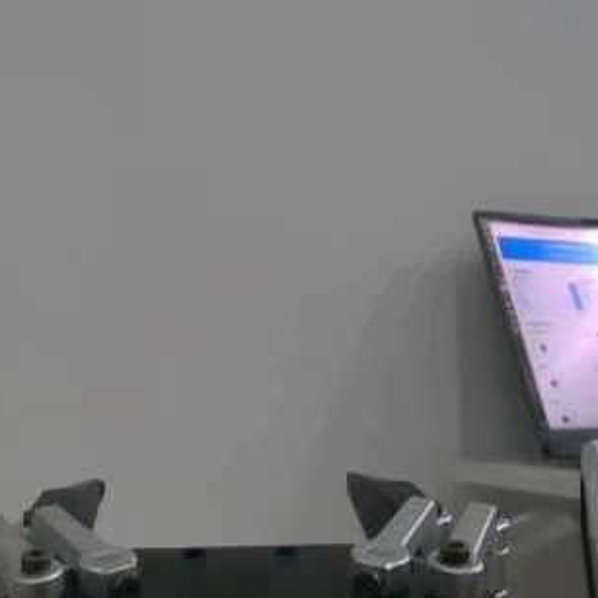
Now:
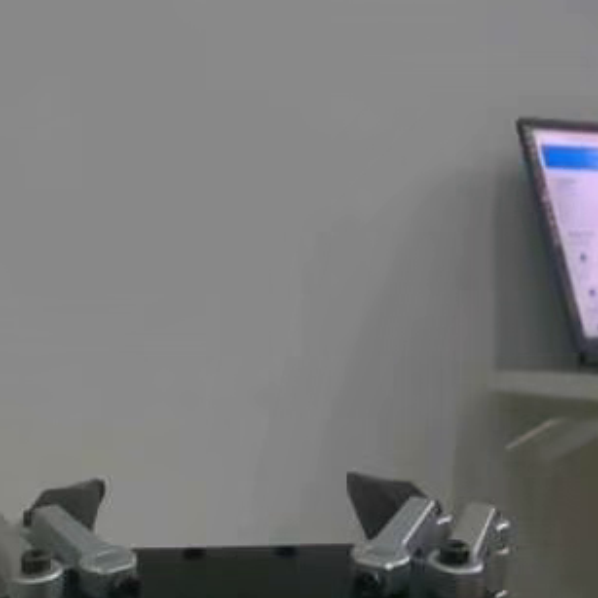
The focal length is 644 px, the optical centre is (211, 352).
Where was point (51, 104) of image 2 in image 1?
[10, 189]
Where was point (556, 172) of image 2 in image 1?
[512, 263]
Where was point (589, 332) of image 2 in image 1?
[552, 423]
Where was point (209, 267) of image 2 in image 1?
[167, 353]
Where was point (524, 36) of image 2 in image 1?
[477, 134]
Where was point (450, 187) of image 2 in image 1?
[411, 276]
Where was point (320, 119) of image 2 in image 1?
[280, 209]
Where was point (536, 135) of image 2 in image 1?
[492, 227]
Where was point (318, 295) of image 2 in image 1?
[279, 382]
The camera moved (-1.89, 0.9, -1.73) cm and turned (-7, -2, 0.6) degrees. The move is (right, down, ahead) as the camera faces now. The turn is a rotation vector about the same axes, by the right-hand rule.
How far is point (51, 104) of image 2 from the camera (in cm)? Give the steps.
In image 1: (10, 189)
Lens distortion: small
Without the rotation = (10, 189) rotated by (7, 2, -0.6) degrees = (25, 106)
Parallax in x = 25 - 51 = -26 px
Pixels from centre = 25 - 211 = -186 px
Depth = (focal length × move right - pixels from centre × move ahead) / parallax = (644 × (-1.89) - (-186) × (-1.73)) / (-26) = (-1217.16 - 321.78) / (-26) = -1538.94 / (-26) = 59.2 cm
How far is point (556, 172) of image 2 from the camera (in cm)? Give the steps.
In image 1: (512, 263)
Lens distortion: small
Without the rotation = (512, 263) rotated by (7, 2, -0.6) degrees = (547, 175)
Parallax in x = 547 - 556 = -9 px, too small to triangulate
Depth ≈ 67.3 cm
